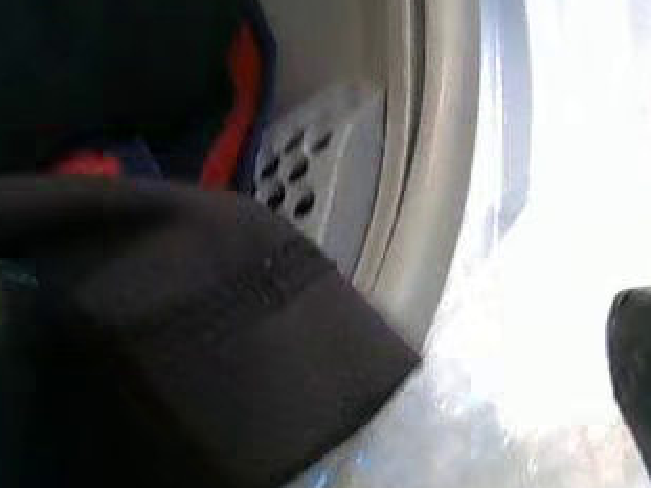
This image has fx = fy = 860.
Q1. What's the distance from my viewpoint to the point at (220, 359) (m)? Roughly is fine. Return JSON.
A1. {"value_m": 0.11}

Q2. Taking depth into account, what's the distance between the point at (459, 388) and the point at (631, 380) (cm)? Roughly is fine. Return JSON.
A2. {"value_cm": 7}

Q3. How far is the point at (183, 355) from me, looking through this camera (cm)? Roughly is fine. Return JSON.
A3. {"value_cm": 11}

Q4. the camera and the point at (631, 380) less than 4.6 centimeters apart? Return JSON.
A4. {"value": false}

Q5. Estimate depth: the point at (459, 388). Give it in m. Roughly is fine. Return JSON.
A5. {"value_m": 0.17}

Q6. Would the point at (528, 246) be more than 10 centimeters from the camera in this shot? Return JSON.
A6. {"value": true}

